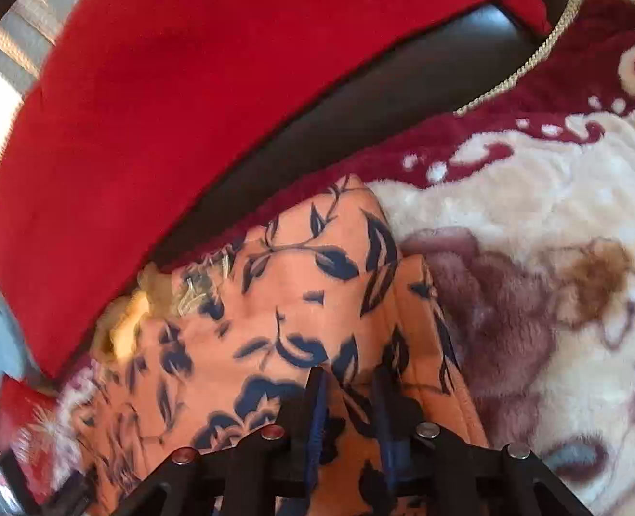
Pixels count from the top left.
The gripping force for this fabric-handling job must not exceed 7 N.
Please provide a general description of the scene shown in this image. A dark two-jawed gripper reaches in from the bottom of the view toward a piece of orange fabric printed with dark leaves and flowers. The fabric rests against a plush blanket in cream and maroon with a floral design. A large expanse of red fabric and a dark, smooth surface are visible behind them.
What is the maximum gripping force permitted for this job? The maximum permitted gripping force is 7 N.
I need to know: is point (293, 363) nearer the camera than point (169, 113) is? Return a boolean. True
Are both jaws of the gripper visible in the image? Yes, both jaws of the gripper are visible.
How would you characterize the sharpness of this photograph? Somewhat soft and slightly blurred.
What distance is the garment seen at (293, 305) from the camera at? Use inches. About 5.6 inches
